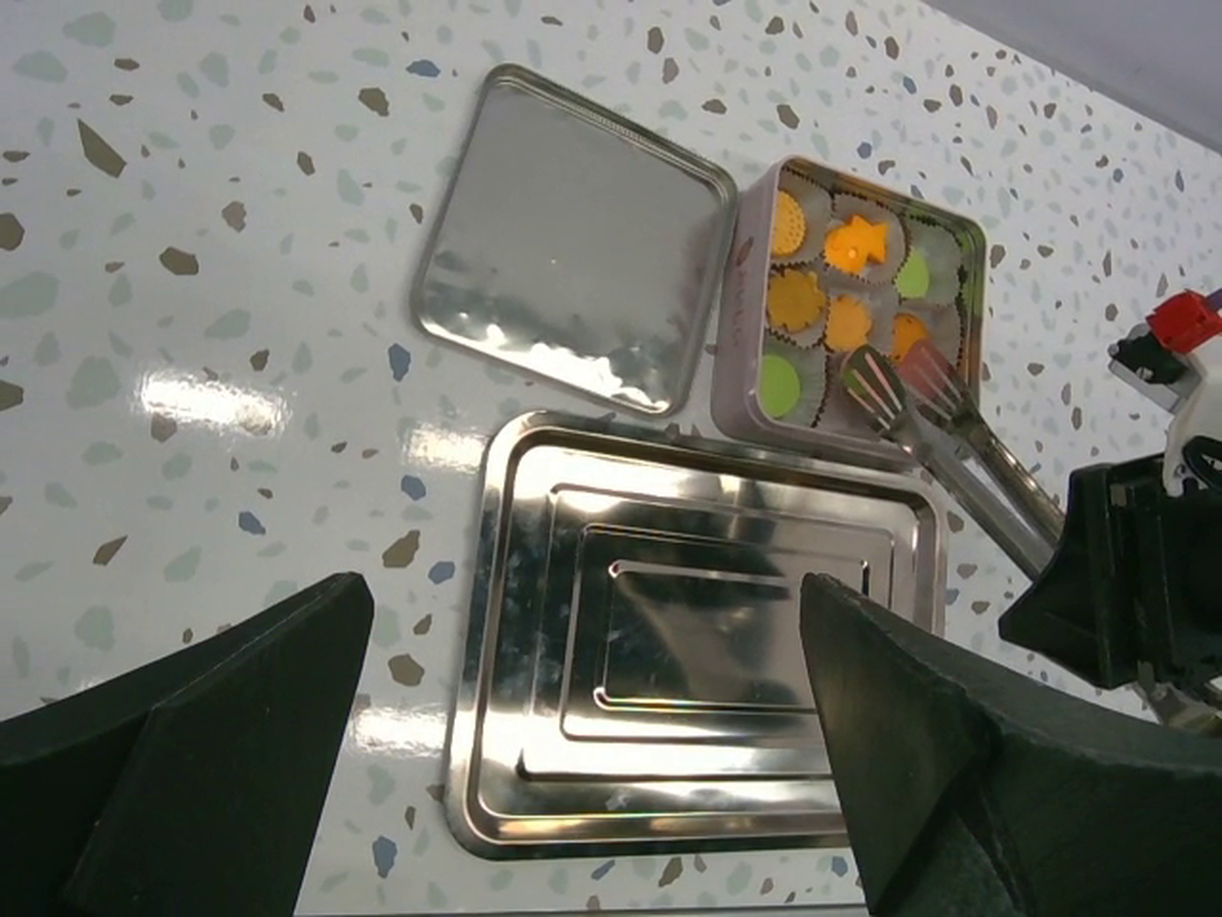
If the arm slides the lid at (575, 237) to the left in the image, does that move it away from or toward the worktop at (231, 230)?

toward

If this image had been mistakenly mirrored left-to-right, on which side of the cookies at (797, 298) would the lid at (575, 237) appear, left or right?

right

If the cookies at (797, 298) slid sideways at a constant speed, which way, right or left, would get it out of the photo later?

left

